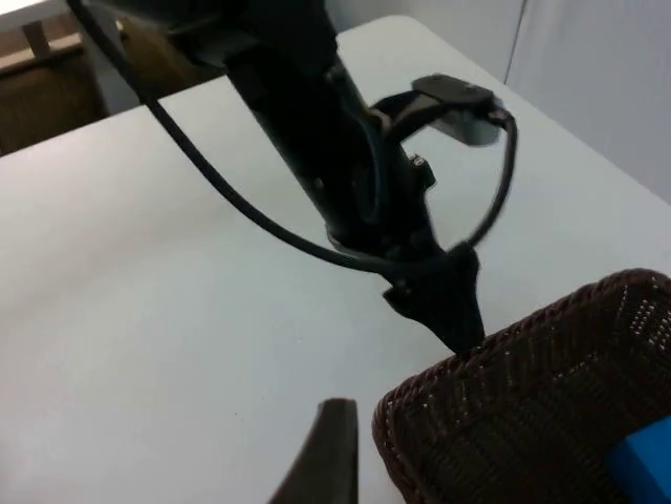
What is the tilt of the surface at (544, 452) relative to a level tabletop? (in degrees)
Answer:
0
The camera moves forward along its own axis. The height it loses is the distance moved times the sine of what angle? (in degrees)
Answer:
50
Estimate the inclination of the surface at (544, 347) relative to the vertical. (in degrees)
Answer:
18
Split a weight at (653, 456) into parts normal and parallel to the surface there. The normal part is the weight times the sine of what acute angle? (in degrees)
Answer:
86
